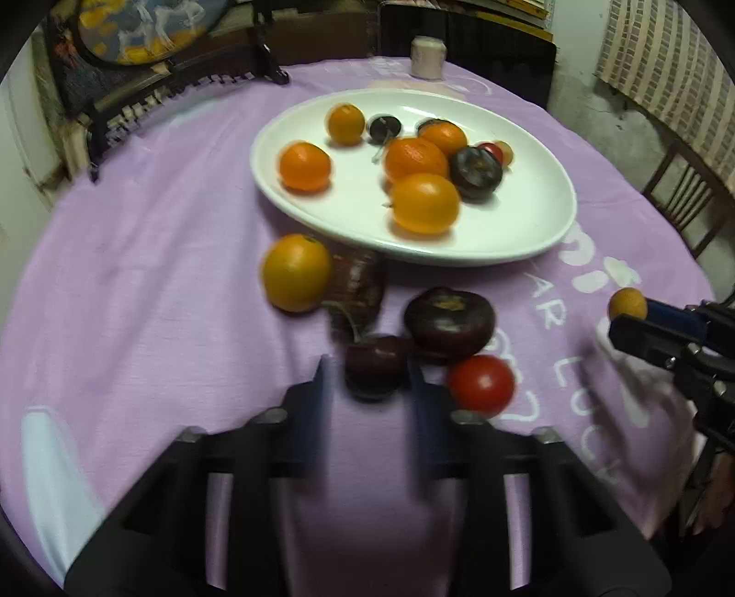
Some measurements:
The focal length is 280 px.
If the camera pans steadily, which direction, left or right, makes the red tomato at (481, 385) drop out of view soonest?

left

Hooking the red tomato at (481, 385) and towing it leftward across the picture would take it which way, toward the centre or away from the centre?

toward the centre

